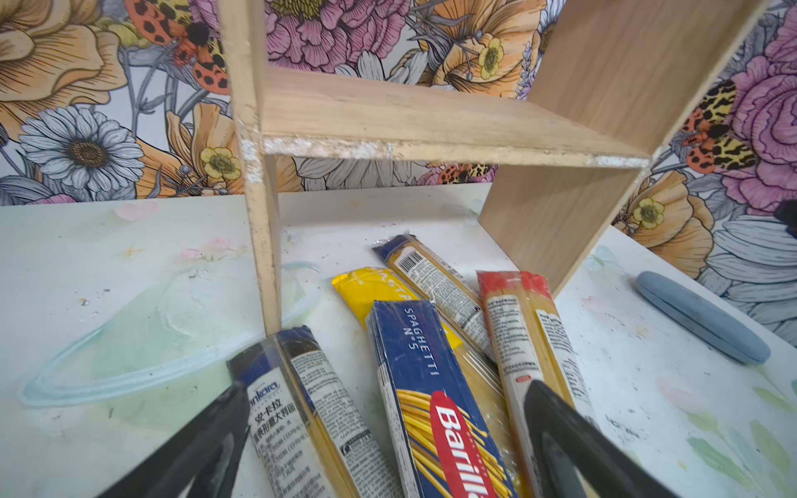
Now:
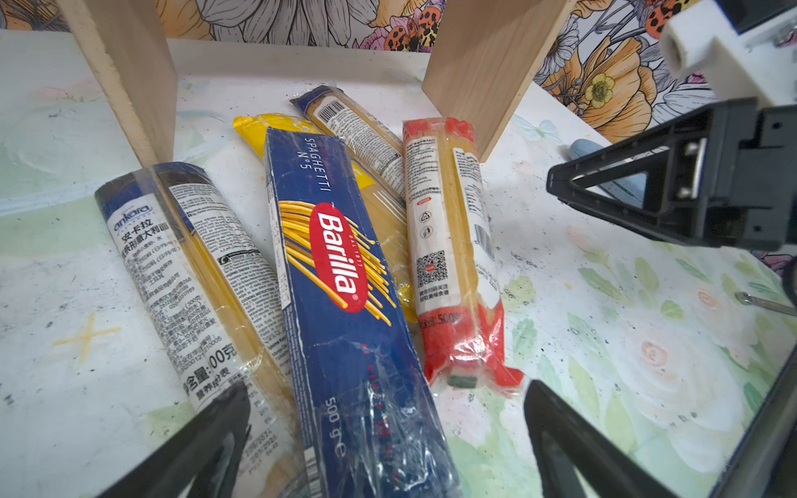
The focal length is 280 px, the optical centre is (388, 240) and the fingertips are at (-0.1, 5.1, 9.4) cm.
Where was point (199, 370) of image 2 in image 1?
out of view
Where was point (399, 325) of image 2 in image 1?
out of view
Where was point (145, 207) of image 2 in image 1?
[274, 384]
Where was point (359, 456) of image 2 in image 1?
out of view
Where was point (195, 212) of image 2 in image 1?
[315, 389]
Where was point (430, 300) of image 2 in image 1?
out of view
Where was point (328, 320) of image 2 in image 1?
out of view
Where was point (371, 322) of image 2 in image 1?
out of view
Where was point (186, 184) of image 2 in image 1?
[303, 354]
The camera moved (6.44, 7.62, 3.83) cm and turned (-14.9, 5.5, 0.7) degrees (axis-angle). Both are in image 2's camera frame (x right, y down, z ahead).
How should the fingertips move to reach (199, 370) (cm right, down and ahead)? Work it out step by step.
In image 1: out of view, so can't triangulate
Depth by eye ≈ 16.3 cm
Right of the camera ≈ -11.0 cm
Down from the camera ≈ 7.1 cm
Offset = (right, down, depth) - fingertips = (-11.0, 7.1, 16.3) - (-0.1, 5.1, 9.4) = (-10.9, 2.0, 6.9) cm
Between the fingers? no
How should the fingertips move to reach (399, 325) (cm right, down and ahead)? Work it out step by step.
In image 1: out of view, so can't triangulate
Depth by eye ≈ 17.1 cm
Right of the camera ≈ 0.7 cm
Down from the camera ≈ 4.9 cm
Offset = (right, down, depth) - fingertips = (0.7, 4.9, 17.1) - (-0.1, 5.1, 9.4) = (0.8, -0.2, 7.7) cm
Between the fingers? no
